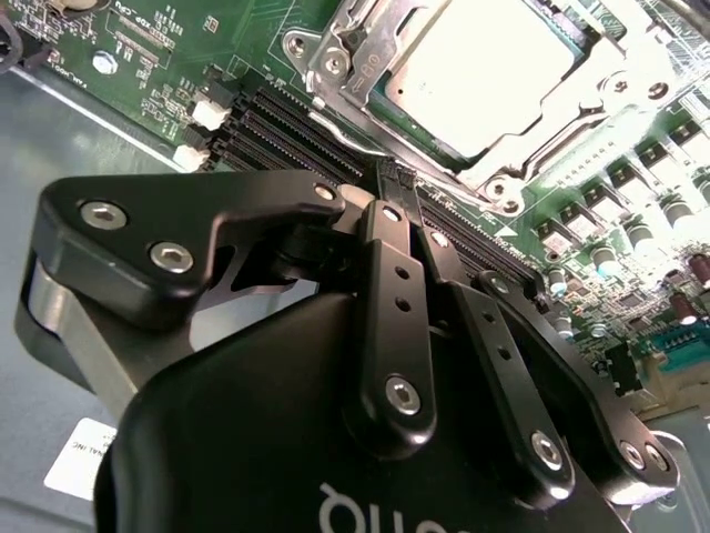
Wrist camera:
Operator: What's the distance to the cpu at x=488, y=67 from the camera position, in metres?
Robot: 0.128 m.
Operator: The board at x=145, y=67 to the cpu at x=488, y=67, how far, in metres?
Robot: 0.116 m.
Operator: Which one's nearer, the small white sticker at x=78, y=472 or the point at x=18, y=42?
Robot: The small white sticker at x=78, y=472.
